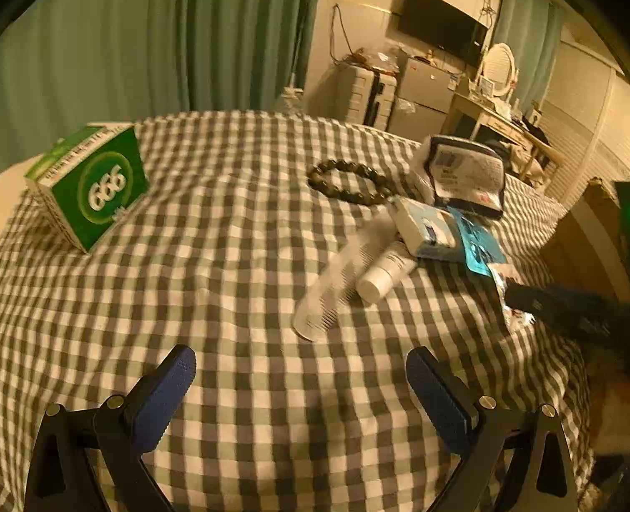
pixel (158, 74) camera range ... 1.054 m
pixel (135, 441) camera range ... 0.045 m
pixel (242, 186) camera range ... 0.208 m
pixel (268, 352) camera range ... 0.134 m
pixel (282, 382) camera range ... 0.124 m
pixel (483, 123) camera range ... 1.296 m
